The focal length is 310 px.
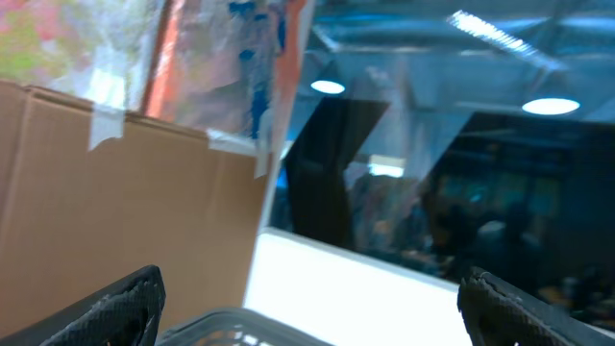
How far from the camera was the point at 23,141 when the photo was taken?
407mm

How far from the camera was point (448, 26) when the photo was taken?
2.620 feet

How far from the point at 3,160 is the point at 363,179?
70.8cm

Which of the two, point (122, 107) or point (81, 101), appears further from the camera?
point (122, 107)

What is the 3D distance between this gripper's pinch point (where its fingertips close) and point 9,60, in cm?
50.8

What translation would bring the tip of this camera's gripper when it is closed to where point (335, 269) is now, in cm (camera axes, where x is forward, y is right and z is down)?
(74.9, 7.1, 22.6)

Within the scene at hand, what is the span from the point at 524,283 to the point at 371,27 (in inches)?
29.31

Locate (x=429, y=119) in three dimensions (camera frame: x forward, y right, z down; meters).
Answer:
(0.798, 0.306, -0.138)

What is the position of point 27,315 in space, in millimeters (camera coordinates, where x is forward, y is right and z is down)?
(444, -405, 204)

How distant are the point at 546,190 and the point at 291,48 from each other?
729 millimetres

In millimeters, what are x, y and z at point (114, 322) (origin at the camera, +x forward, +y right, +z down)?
(77, -49, 37)

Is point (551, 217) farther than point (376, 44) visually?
No

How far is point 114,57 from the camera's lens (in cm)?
49.2

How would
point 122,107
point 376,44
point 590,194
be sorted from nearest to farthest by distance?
point 122,107 < point 590,194 < point 376,44

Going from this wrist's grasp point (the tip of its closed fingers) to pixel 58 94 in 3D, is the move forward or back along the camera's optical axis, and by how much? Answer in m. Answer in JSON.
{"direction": "forward", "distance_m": 0.337}

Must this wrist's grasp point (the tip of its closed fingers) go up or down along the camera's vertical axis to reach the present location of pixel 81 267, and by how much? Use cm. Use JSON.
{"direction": "down", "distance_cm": 11.7}

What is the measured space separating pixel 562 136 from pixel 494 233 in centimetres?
26.0

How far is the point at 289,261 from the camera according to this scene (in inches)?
35.21

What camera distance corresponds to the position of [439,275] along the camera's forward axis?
2.482 ft

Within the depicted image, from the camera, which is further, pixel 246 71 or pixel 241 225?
pixel 241 225

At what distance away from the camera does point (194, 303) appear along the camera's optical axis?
0.735 m

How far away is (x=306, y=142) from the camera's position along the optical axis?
931 millimetres

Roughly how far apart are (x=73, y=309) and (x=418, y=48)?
902mm

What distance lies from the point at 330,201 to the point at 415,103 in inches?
13.76

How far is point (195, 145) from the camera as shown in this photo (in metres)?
0.655

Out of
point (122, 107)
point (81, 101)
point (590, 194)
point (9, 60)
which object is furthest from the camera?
point (590, 194)

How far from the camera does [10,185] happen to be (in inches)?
15.84
